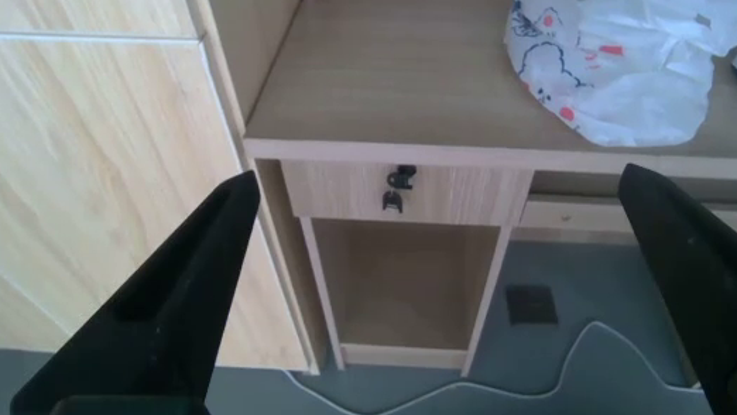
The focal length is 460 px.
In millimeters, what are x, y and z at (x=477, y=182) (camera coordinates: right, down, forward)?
(123, -27, 510)

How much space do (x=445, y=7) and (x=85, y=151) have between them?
47.8 centimetres

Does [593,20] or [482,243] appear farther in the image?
[482,243]

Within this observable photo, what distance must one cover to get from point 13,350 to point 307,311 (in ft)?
2.17

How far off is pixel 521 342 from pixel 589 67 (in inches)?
28.75

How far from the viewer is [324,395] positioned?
959mm

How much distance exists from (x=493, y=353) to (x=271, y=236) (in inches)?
24.57

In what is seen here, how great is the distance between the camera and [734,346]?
0.08m

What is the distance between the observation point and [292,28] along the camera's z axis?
0.61 metres

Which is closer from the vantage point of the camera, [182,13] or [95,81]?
[182,13]

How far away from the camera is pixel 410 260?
1.00m

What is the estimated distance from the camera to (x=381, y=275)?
980mm

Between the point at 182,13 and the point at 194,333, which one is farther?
the point at 182,13

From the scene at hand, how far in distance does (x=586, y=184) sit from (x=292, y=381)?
0.72 m

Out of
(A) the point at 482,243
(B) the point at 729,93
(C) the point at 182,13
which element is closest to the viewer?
(C) the point at 182,13

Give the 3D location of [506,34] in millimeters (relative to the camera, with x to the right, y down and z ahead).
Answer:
(167, -207, 549)

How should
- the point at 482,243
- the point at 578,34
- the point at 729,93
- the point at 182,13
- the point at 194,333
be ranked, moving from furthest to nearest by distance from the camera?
the point at 482,243 → the point at 729,93 → the point at 578,34 → the point at 182,13 → the point at 194,333

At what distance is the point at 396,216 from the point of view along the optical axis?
0.56m

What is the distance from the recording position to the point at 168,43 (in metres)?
0.40

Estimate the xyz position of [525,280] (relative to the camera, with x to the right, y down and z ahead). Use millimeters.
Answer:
(378, 175, 1092)

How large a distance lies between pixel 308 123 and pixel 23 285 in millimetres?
574

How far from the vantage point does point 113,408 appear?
6.9cm

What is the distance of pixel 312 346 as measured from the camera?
2.822ft
